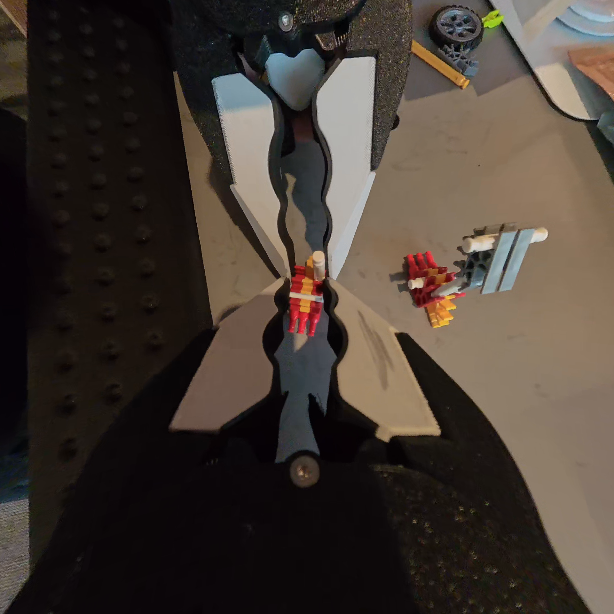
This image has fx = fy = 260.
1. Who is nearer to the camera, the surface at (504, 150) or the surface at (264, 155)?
The surface at (264, 155).
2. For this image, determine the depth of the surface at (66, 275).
Around 15.0 cm.
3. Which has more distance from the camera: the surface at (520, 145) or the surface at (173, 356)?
The surface at (520, 145).
